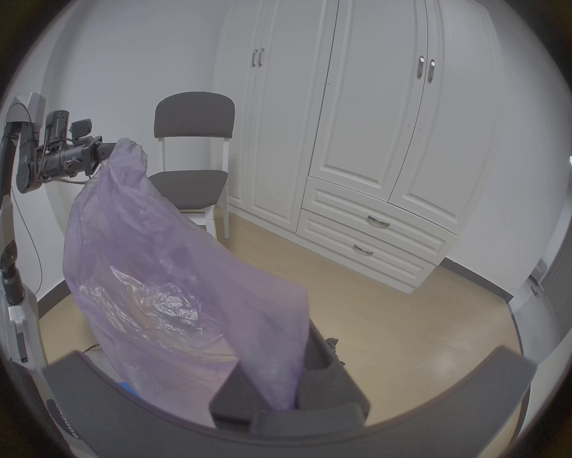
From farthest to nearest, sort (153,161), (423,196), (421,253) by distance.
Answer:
(153,161), (421,253), (423,196)

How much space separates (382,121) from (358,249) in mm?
619

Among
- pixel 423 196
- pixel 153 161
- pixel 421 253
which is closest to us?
pixel 423 196

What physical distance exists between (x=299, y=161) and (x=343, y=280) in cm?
67.1

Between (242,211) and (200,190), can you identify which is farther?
(242,211)

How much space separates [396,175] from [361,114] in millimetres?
294

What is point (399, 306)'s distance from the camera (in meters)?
0.665

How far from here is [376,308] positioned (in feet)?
2.158

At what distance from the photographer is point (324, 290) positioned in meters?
0.729

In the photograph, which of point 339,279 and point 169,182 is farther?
point 339,279

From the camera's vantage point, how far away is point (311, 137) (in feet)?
2.162

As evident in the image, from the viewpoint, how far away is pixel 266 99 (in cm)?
66.1

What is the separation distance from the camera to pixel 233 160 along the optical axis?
949 millimetres

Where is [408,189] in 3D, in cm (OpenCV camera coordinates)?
(52.1, -16.7, 54.2)

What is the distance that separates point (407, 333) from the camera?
53.3 cm

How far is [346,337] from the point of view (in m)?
0.532

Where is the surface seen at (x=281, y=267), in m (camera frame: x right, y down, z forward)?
(-0.025, 0.206, 0.825)

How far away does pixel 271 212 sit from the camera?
986 mm

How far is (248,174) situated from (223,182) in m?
0.404

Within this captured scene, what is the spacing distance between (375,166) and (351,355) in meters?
0.772

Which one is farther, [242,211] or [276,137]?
[242,211]

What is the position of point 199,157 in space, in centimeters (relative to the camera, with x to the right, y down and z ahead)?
(-65.6, -54.2, 101.9)

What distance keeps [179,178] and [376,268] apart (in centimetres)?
105.9
